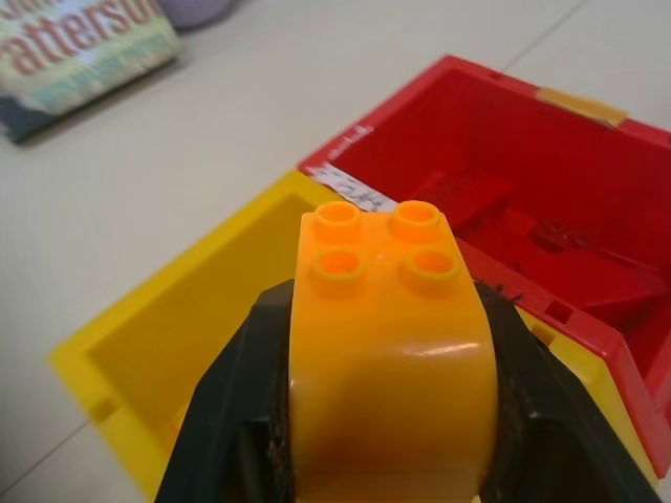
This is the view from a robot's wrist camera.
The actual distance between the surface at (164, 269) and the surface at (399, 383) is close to 135 millimetres.
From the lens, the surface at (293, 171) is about 195 millimetres away.
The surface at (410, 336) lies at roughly 63 millimetres from the camera.
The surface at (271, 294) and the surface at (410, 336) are 30 millimetres apart.
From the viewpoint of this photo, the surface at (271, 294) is 81 millimetres away.
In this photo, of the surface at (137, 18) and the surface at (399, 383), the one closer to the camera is the surface at (399, 383).
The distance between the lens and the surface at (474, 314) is 67 millimetres.
